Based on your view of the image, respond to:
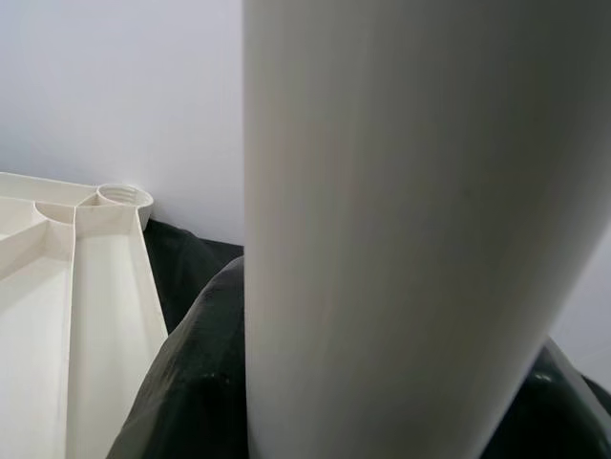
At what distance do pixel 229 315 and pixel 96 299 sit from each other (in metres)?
0.265

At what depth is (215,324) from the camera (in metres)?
0.062

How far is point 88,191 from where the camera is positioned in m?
0.414

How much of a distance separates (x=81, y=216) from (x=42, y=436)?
237 mm

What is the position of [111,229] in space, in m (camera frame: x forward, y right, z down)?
(0.377, -0.189, 0.003)

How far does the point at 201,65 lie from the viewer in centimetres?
43.2

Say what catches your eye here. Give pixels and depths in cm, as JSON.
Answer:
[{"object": "tube", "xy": [401, 230], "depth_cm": 4.9}]

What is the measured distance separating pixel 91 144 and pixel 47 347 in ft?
0.936

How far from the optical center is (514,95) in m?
0.043

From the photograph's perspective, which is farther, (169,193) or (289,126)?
(169,193)

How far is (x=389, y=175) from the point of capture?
0.047m

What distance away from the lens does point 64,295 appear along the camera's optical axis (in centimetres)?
28.1

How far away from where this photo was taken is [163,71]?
0.429 meters

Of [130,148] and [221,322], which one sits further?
[130,148]

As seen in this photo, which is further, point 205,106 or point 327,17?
point 205,106

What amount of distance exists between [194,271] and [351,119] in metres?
0.383

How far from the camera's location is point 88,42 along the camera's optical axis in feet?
1.343

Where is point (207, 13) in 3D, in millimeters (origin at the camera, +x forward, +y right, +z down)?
(414, -104, -228)
